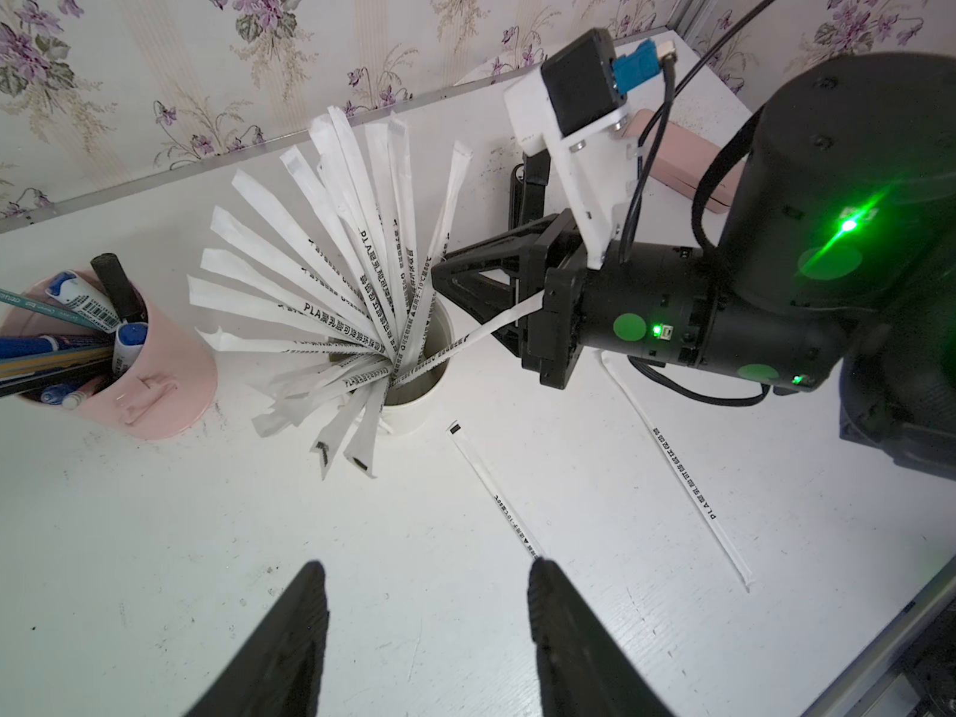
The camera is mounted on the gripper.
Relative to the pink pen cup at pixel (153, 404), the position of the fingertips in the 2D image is lower.
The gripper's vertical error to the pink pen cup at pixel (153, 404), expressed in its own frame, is 3 in down.
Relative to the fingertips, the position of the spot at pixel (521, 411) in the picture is higher.
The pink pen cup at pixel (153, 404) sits 12 in from the gripper's fingertips.
